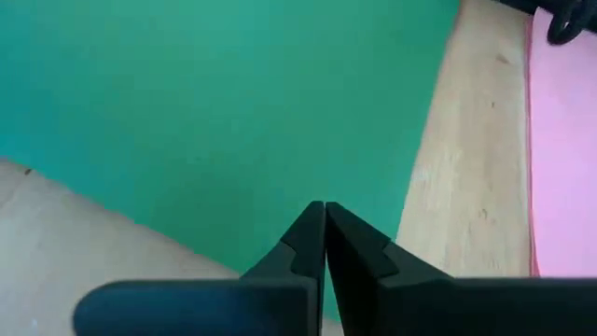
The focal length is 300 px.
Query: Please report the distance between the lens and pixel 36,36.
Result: 14 cm
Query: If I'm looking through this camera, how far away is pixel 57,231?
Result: 11 cm
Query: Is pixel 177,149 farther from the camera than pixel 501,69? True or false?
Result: false
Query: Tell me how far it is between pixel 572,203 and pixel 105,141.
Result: 23 cm
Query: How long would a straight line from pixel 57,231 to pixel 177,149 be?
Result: 5 cm
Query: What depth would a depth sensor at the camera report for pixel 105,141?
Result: 13 cm
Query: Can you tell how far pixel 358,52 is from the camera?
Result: 18 cm
